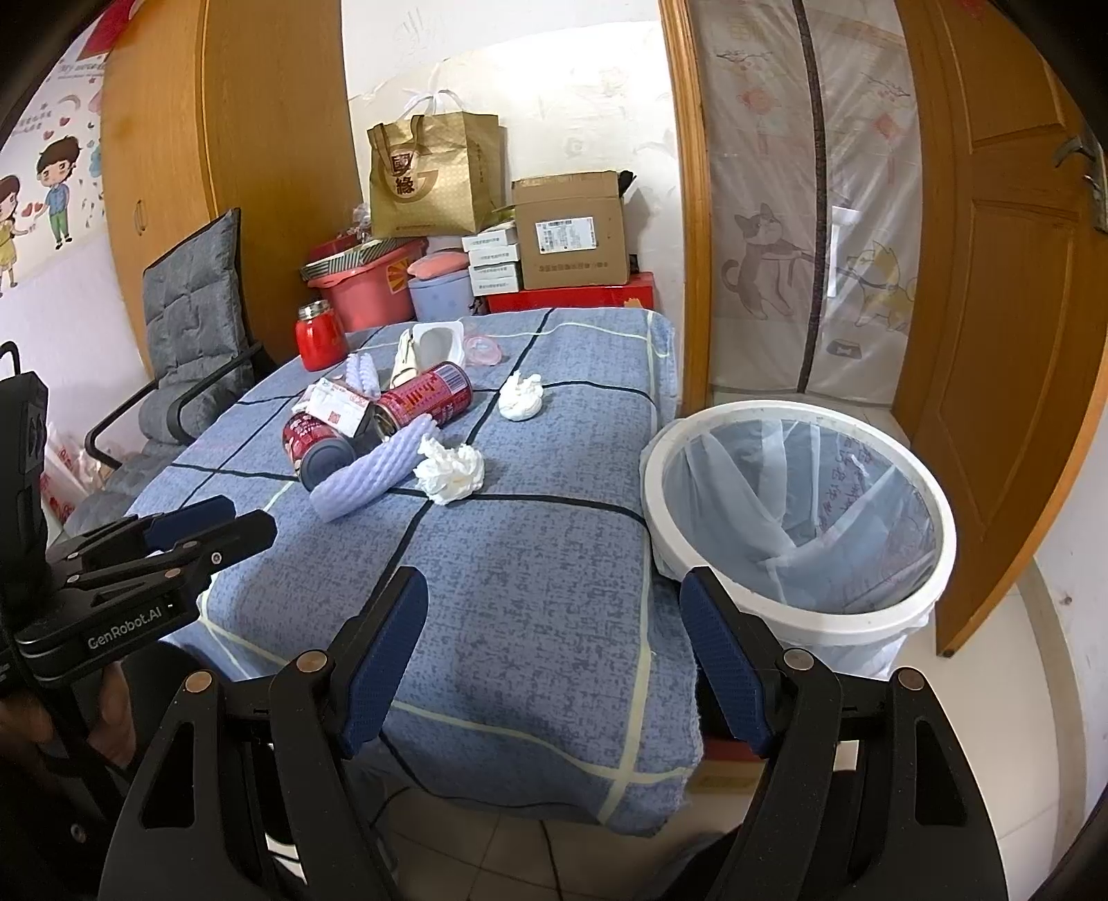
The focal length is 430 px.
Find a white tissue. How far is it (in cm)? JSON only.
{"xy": [451, 473], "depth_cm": 27.6}
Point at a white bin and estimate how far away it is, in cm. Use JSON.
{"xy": [825, 530], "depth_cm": 36.2}
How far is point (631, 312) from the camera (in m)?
0.593
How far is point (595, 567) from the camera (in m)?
0.235
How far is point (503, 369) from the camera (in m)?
0.473
